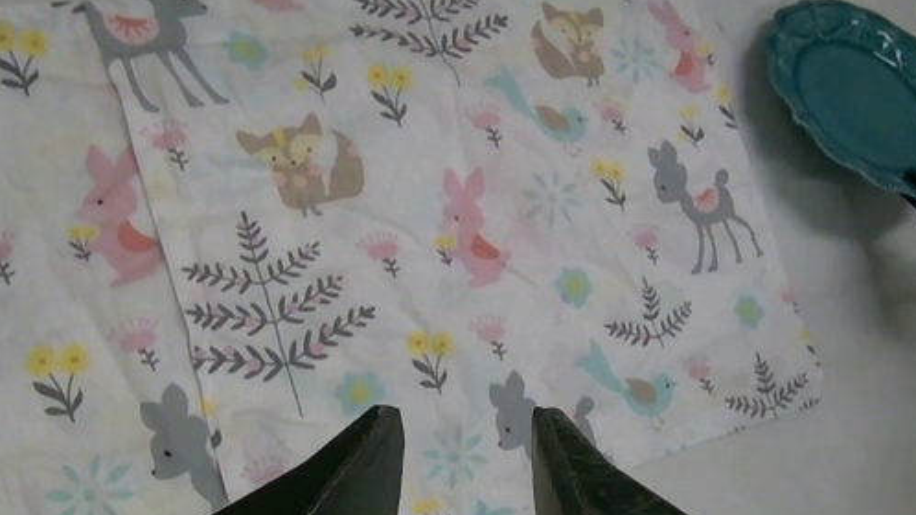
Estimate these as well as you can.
Q1. Is the cloth at x=462, y=203 still farther away than 65 centimetres along the line the tool tip is pointing? Answer yes or no.
A1. no

